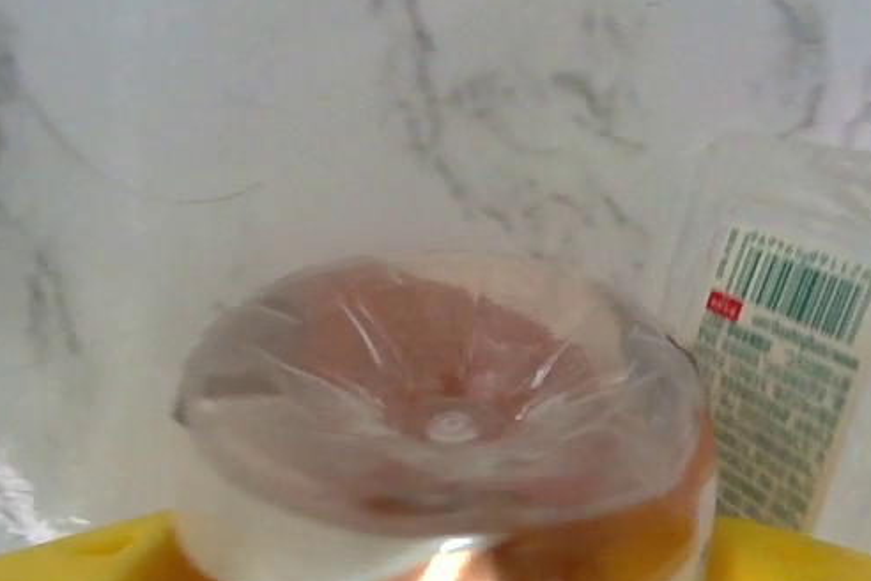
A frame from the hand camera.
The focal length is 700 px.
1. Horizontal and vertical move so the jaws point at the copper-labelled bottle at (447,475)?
0.0 cm left; 2.2 cm up
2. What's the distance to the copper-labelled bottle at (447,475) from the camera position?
~7.5 cm
